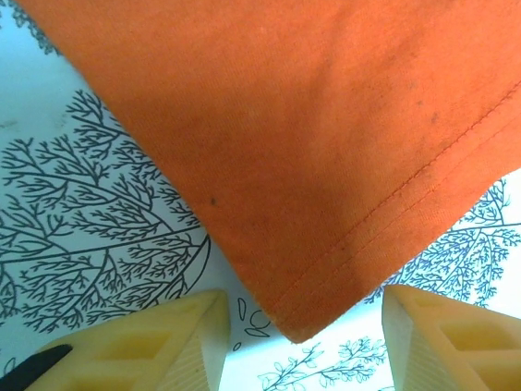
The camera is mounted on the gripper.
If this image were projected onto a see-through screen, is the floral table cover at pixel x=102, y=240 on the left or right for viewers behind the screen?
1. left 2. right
2.
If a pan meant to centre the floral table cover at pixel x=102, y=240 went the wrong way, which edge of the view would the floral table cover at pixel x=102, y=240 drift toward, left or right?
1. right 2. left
2.
